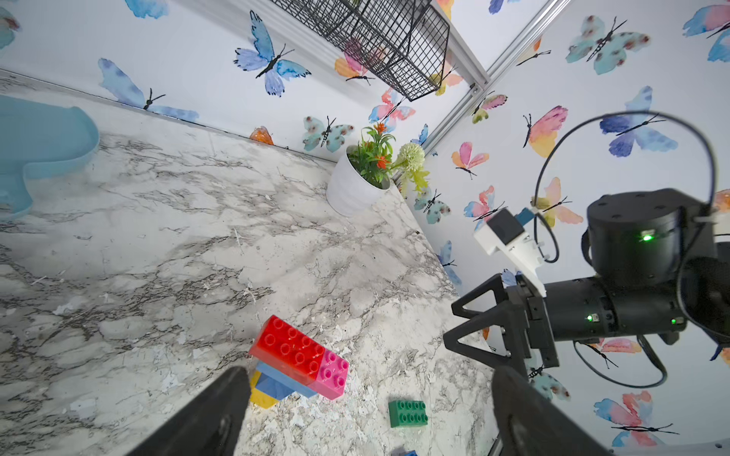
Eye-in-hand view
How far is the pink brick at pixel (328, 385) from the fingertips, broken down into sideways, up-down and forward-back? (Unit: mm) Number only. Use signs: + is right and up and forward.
[-38, -146, 95]
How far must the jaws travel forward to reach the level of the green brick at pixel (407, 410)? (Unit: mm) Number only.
178
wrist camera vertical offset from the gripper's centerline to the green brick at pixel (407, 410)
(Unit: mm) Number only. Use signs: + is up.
-328
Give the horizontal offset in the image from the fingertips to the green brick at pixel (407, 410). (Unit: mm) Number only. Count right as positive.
61
